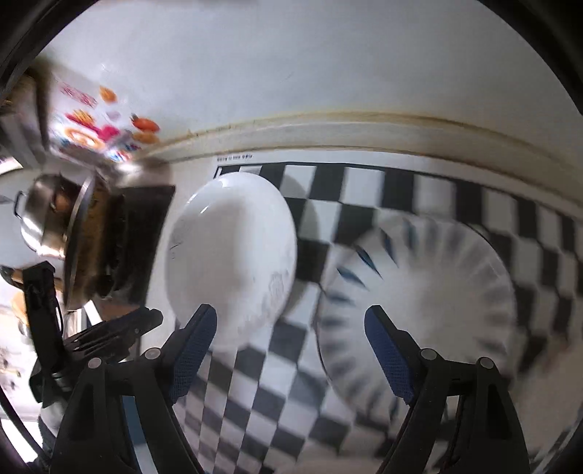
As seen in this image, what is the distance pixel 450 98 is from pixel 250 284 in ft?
0.930

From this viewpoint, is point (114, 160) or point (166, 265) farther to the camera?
point (114, 160)

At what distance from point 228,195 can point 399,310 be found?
0.246 meters

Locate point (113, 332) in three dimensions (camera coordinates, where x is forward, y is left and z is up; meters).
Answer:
(0.178, 0.201, -0.097)

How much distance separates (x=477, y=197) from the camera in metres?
0.156

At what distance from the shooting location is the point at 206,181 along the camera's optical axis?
326 millimetres

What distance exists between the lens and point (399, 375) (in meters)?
0.067

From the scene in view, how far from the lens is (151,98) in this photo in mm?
216

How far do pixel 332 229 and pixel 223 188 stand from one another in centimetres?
15.9

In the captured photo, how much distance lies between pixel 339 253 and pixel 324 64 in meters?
0.178

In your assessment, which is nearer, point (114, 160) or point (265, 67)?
point (265, 67)

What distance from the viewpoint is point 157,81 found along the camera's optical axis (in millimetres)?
181

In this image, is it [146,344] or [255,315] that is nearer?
[255,315]

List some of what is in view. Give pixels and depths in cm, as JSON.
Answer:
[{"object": "blue-striped plate", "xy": [418, 306], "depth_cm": 16.7}]

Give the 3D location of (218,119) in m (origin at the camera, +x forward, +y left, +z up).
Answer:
(0.264, 0.103, 0.178)

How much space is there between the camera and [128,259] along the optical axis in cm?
36.9

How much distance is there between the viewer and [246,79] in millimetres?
180

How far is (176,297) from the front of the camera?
11.09 inches
